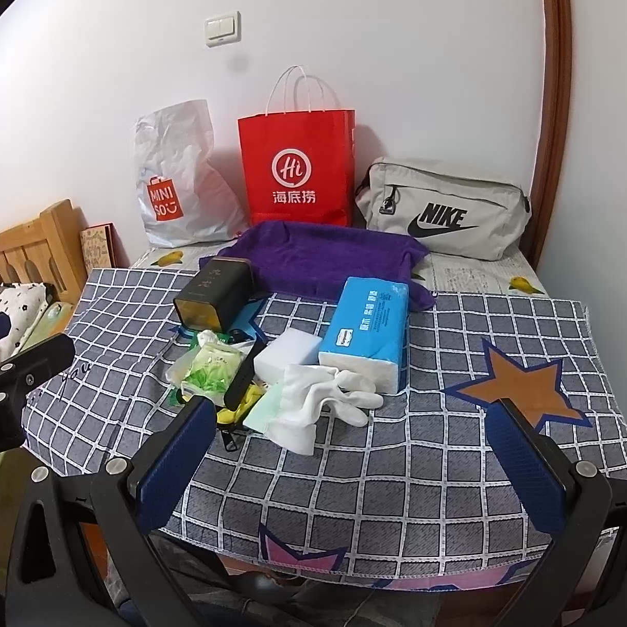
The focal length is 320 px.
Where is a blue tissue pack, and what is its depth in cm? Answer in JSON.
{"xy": [363, 339], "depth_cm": 34.9}
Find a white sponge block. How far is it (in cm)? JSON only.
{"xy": [297, 346], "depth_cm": 37.3}
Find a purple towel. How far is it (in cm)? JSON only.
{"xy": [297, 258], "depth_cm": 60.3}
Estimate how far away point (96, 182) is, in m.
0.714
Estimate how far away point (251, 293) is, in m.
0.502
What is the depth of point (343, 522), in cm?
23.2
